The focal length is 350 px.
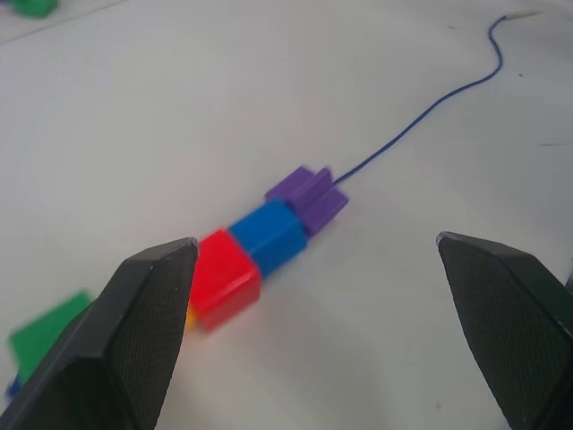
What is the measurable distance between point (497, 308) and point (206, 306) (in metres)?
0.107

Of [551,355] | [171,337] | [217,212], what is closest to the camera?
[551,355]

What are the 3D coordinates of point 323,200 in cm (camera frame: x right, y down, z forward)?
(2.0, -0.8, 19.3)

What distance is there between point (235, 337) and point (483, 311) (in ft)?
0.392

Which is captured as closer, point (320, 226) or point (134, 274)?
point (134, 274)

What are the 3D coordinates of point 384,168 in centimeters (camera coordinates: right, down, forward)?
(6.6, -3.0, 23.8)

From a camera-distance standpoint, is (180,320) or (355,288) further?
(355,288)

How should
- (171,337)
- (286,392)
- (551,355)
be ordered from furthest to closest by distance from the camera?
(286,392)
(171,337)
(551,355)

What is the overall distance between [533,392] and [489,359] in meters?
0.015

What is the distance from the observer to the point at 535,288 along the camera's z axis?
0.066 metres

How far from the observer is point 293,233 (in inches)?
7.00

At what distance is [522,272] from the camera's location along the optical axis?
0.070m

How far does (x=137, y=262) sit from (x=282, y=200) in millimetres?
115

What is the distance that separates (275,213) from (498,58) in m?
0.300

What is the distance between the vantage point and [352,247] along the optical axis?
20.0 cm

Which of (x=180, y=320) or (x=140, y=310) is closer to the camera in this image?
(x=140, y=310)

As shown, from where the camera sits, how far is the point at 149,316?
6.8 cm

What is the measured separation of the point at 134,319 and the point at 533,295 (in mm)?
73

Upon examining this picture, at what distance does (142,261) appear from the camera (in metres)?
0.076

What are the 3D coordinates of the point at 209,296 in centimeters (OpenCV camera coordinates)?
(-3.2, 3.4, 14.7)

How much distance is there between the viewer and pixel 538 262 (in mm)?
74

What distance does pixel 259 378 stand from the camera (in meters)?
0.158

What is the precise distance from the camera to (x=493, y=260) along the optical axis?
0.247 ft
